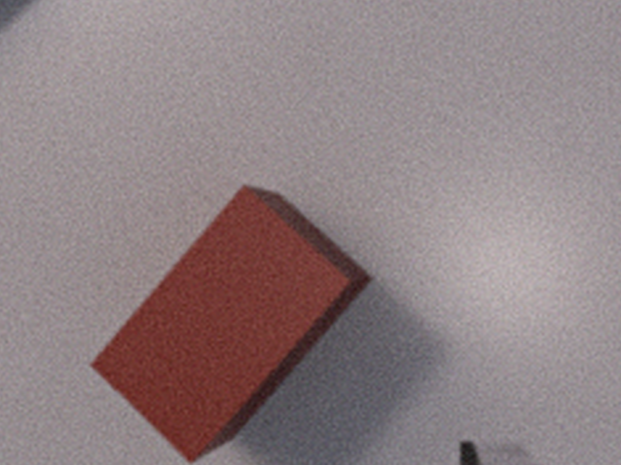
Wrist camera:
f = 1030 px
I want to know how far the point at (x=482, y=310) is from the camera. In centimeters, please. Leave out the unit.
17.6
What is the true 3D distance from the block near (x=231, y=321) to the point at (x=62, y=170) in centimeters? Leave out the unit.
5.2
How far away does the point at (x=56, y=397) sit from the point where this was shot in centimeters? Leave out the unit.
19.3
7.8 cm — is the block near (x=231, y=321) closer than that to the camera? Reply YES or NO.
NO
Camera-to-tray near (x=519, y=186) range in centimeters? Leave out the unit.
17.5
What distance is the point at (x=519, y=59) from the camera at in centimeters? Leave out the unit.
17.5
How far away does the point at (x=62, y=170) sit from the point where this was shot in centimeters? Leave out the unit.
19.3
